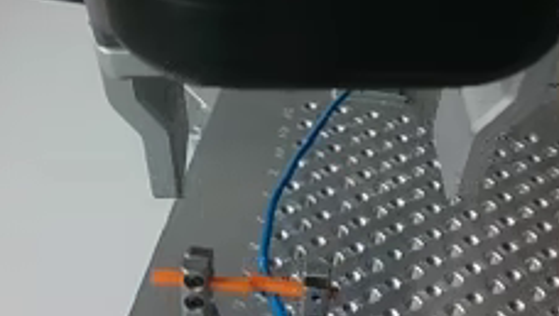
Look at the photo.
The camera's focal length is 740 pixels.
depth at the spot at (106, 238): 1.3 m.
line length the spot at (364, 194) to the spot at (106, 238): 1.0 m.
the spot at (60, 69) distance to camera: 1.7 m.
estimated depth of the spot at (364, 194): 0.4 m.
the spot at (60, 69) / the spot at (50, 275) distance: 0.6 m.
the spot at (72, 206) depth estimate: 1.4 m.
